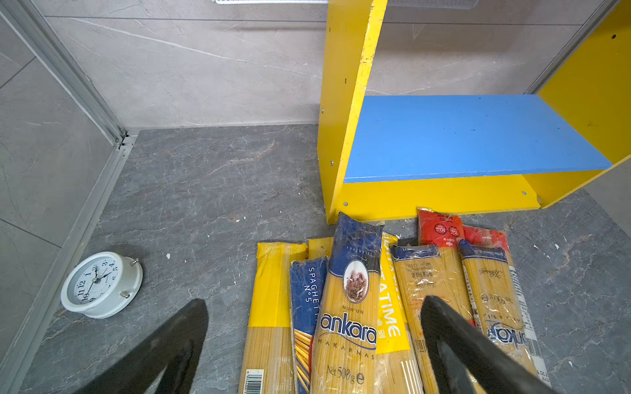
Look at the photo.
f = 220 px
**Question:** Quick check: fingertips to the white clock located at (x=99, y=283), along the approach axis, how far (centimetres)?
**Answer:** 18.0 cm

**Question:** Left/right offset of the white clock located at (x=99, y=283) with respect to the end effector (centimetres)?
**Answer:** Left 32.5 cm

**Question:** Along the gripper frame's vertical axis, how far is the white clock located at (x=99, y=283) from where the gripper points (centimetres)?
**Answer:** Down 18.5 cm

